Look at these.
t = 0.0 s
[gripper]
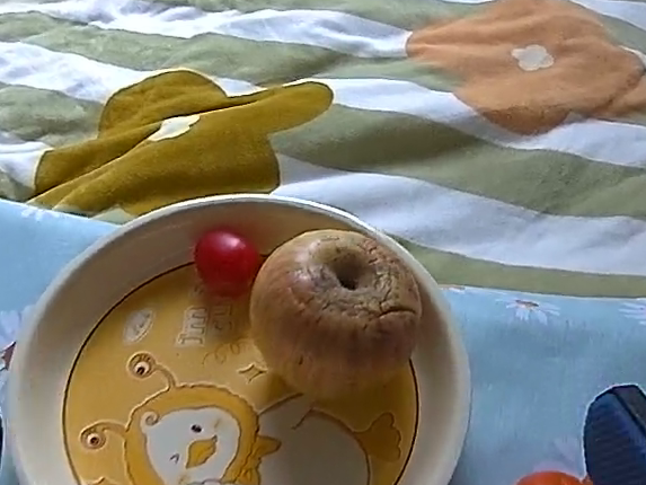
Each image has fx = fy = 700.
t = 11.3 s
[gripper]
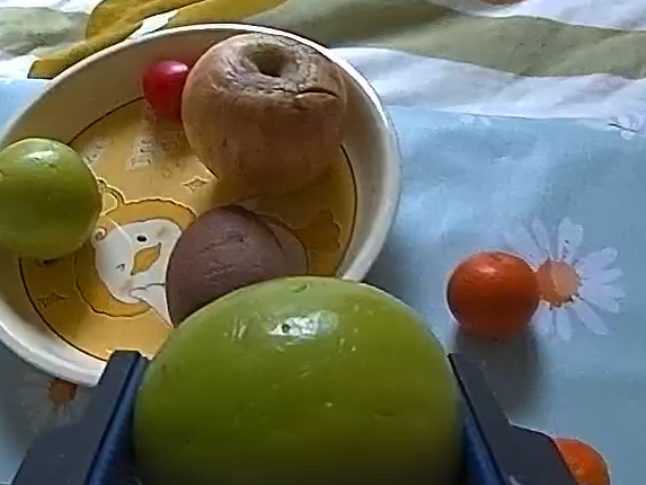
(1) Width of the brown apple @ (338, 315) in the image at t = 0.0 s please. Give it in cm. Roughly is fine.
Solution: 7 centimetres
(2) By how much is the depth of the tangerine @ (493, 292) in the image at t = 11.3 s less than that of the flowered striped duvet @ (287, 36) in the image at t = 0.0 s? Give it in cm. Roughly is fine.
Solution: 55 centimetres
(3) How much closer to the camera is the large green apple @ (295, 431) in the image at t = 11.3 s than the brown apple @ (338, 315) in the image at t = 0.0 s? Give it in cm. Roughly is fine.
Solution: 17 centimetres
